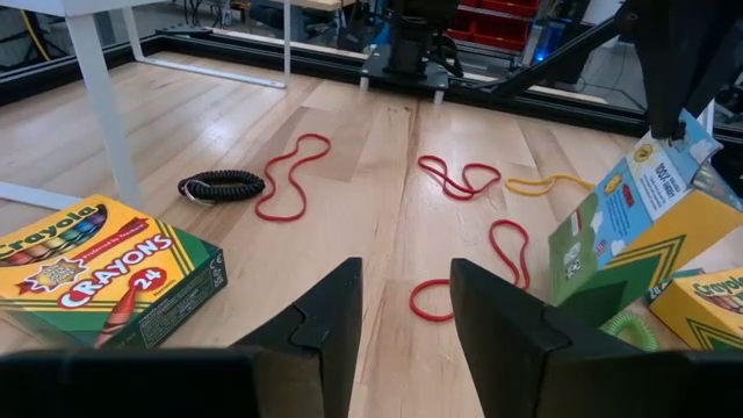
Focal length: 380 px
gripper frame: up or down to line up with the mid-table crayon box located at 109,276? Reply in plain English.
For pointing at the mid-table crayon box located at 109,276, the required vertical shift in the gripper's frame is down.

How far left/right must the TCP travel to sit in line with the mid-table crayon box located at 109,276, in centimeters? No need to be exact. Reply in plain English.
The left/right displacement of the mid-table crayon box located at 109,276 relative to the tool tip is 14 centimeters to the left.

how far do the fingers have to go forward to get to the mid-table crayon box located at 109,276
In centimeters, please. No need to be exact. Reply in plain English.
The gripper's remaining advance to be level with the mid-table crayon box located at 109,276 is 6 centimeters.

